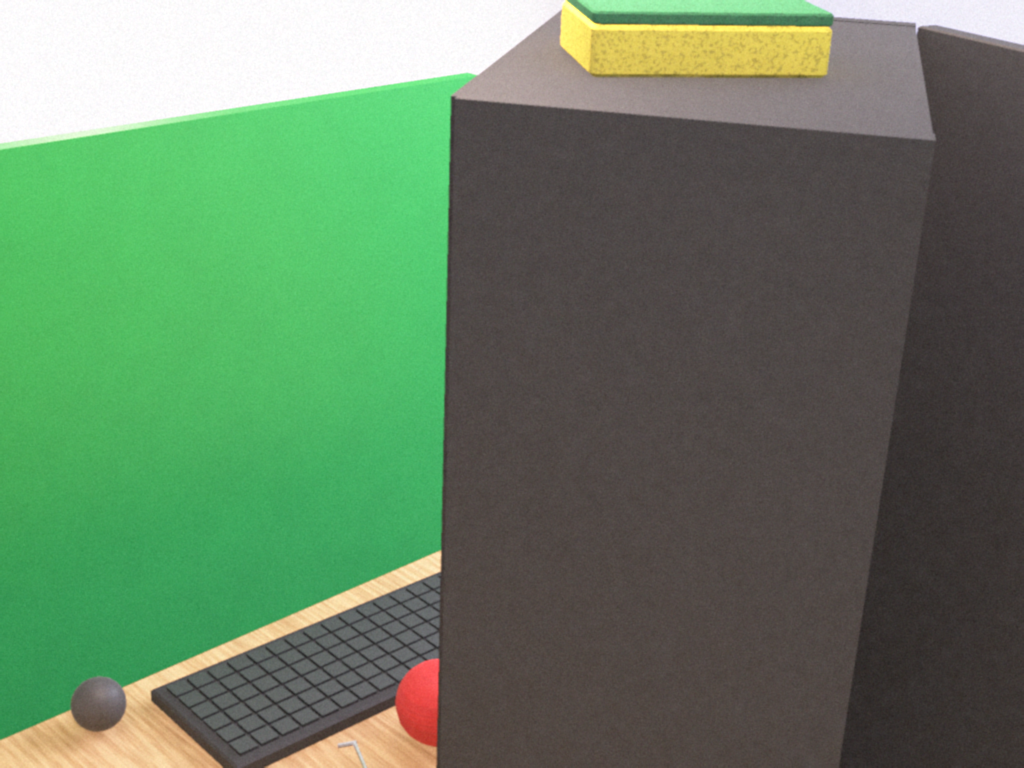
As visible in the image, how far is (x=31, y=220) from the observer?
48.95 inches

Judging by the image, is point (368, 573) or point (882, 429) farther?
point (368, 573)

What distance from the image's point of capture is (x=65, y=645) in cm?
140.6

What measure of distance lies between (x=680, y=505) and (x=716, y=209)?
13.9 centimetres

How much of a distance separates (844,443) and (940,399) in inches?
10.33

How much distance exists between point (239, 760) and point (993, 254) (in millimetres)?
665

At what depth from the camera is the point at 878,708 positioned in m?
0.966

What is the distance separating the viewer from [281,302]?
4.791ft

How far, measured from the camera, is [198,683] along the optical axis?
1.197 metres

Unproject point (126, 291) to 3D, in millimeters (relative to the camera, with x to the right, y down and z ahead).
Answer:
(-350, -84, 1331)

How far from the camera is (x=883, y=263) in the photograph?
59.9 centimetres

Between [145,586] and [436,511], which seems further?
[436,511]

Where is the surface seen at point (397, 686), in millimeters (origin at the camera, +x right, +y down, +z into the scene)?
(-94, 250, 1209)

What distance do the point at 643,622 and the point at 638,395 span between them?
11.6cm

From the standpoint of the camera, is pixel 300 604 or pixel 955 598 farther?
pixel 300 604

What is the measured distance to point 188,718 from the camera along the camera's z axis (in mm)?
1159

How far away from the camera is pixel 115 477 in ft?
4.547
